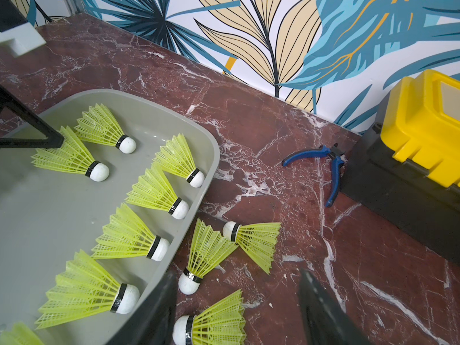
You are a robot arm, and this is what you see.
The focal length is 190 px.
### Which direction, right or left, should a viewer glance to move from the pliers at pixel (x=319, y=152) over to the neon yellow-green plastic shuttlecock at pixel (x=99, y=128) in this picture?
left

### Putting the neon yellow-green plastic shuttlecock at pixel (x=99, y=128) and the pliers at pixel (x=319, y=152) in a lunchbox without changing their sideways order in the image, on which side does the neon yellow-green plastic shuttlecock at pixel (x=99, y=128) end up: right or left?
left

